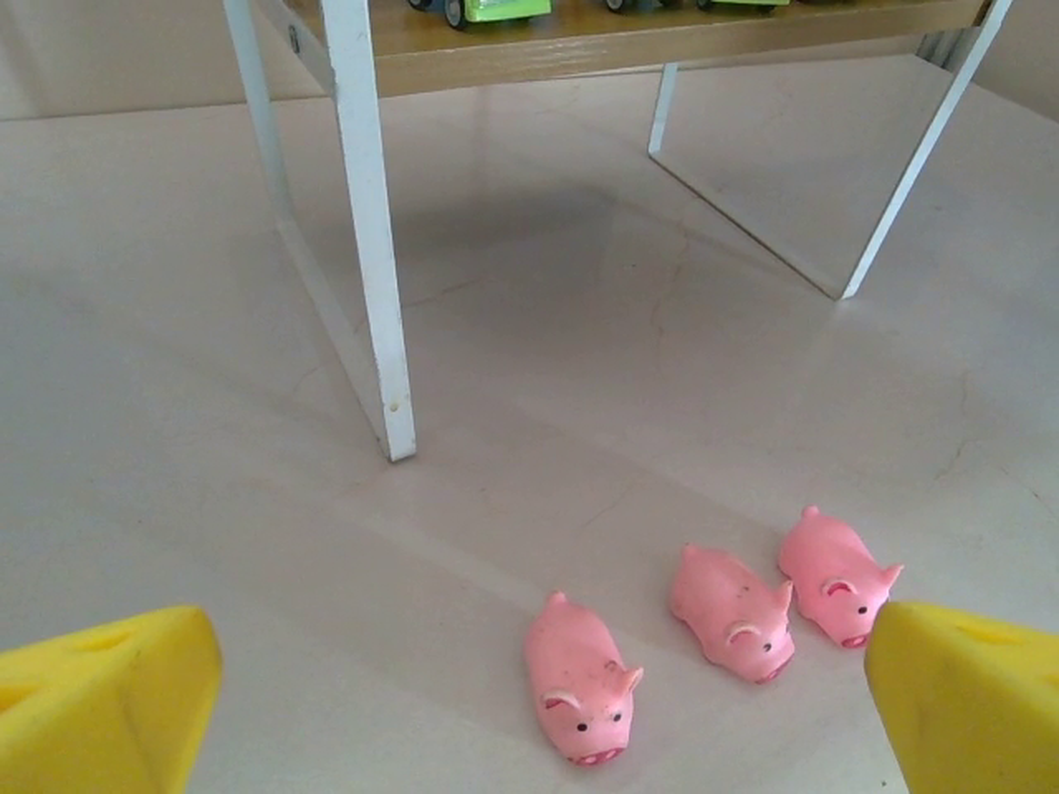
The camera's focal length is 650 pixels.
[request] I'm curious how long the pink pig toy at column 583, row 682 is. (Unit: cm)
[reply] 4.5
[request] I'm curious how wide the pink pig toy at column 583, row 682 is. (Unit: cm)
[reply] 3.1
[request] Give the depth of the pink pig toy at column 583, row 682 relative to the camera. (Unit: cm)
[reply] 19.5
